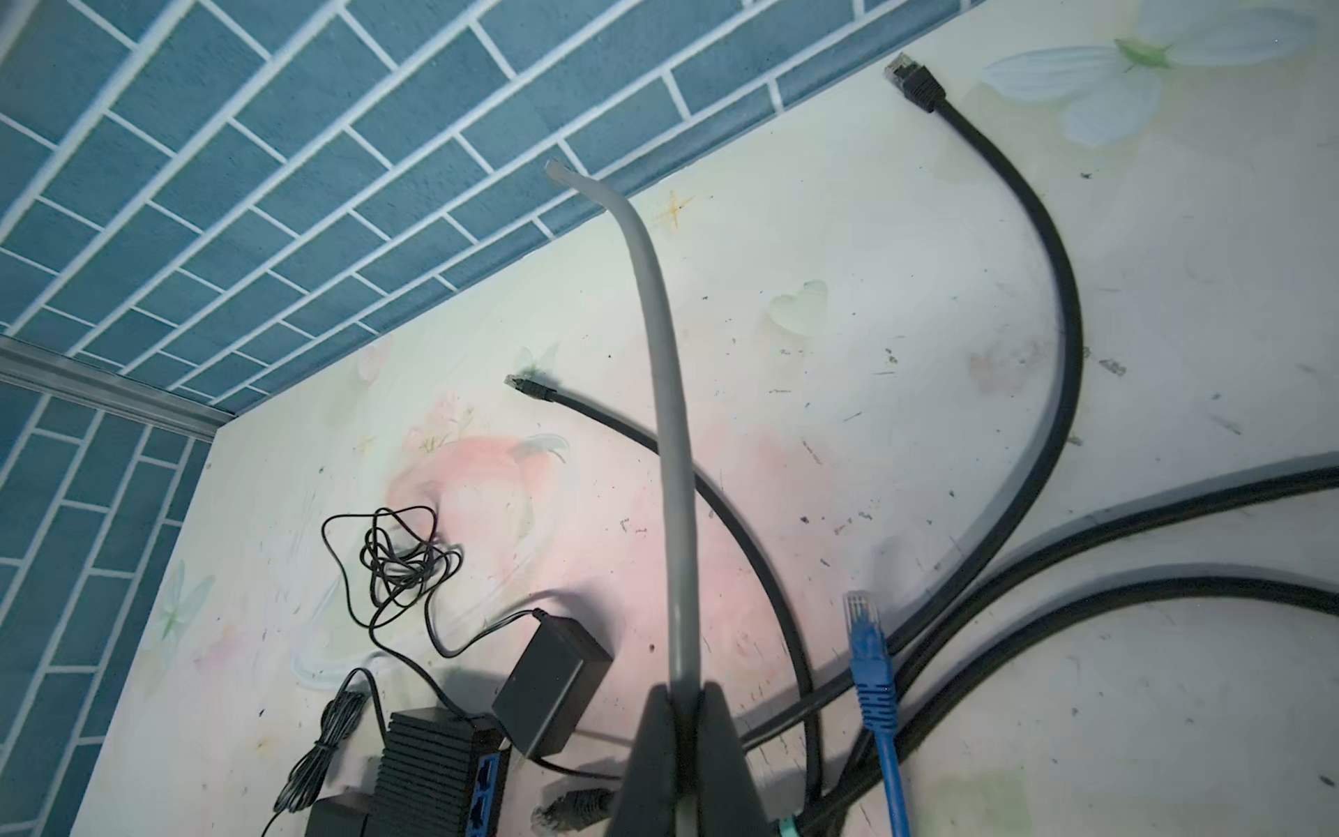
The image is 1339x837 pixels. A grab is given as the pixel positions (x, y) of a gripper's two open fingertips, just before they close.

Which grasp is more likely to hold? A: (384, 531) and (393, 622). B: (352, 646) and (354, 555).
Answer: A

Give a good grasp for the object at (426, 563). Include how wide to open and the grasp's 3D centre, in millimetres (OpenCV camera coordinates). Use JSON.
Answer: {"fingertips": [[395, 519], [411, 608]], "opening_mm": 74, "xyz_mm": [-199, 82, 335]}

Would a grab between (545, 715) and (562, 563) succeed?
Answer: No

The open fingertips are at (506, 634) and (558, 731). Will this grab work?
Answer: No

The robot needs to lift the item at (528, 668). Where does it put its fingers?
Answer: [[525, 777], [602, 601]]

